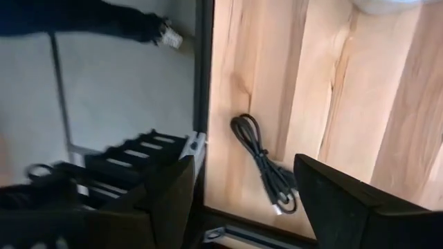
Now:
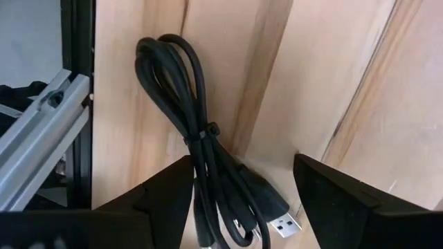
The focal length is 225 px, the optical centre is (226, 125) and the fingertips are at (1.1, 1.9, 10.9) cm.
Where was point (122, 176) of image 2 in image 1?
[223, 176]
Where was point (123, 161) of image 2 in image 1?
[223, 169]
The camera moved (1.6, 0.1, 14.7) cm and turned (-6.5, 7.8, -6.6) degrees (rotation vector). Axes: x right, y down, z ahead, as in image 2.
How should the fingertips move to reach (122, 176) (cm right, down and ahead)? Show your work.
Match in image 1: (223, 176)
Lens distortion: small
Without the rotation = (223, 176) rotated by (6.5, -7.8, 6.6) degrees = (188, 148)
Disparity in x = 188 - 122 = 66 px
Pixels from centre = 188 - 226 = -38 px
Depth = (focal length * move right - pixels from centre * move ahead) / disparity = (225 * 1.6 - (-38) * 14.7) / 66 = (360 - (-558.6)) / 66 = 918.6 / 66 = 13.9 cm
Right of the camera = (x - centre x) * depth / focal length = (122 - 226) * 13.9 / 225 = -6.4 cm
Down from the camera = (y - centre y) * depth / focal length = (176 - 125) * 13.9 / 225 = 3.2 cm
Offset = (right, down, depth) - fingertips = (-6.4, 3.2, 13.9) - (1.1, 1.9, 10.9) = (-7.5, 1.3, 3.0) cm
Between the fingers? no
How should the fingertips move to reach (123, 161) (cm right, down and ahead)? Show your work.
Match in image 1: (223, 169)
Lens distortion: small
Without the rotation = (223, 169) rotated by (6.5, -7.8, 6.6) degrees = (189, 141)
Disparity in x = 189 - 123 = 66 px
Pixels from centre = 189 - 226 = -37 px
Depth = (focal length * move right - pixels from centre * move ahead) / disparity = (225 * 1.6 - (-37) * 14.7) / 66 = (360 - (-543.9)) / 66 = 903.9 / 66 = 13.7 cm
Right of the camera = (x - centre x) * depth / focal length = (123 - 226) * 13.7 / 225 = -6.3 cm
Down from the camera = (y - centre y) * depth / focal length = (161 - 125) * 13.7 / 225 = 2.2 cm
Offset = (right, down, depth) - fingertips = (-6.3, 2.2, 13.7) - (1.1, 1.9, 10.9) = (-7.4, 0.3, 2.8) cm
Between the fingers? no
